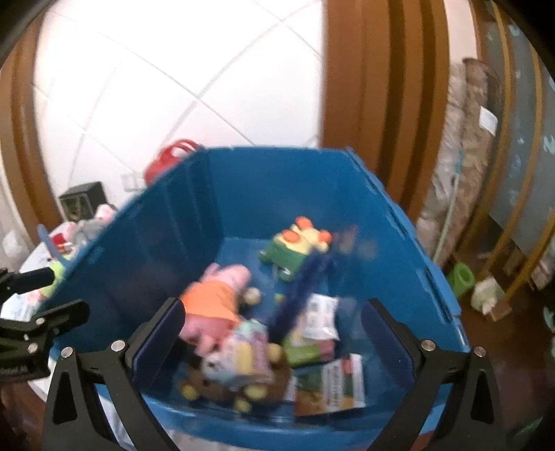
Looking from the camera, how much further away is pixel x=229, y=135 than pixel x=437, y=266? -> 54.3 cm farther.
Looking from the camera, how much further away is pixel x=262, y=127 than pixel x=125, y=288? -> 45.4 cm farther.
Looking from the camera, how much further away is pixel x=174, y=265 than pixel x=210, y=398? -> 11.3 cm farther.
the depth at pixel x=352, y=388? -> Close to 21.7 cm.
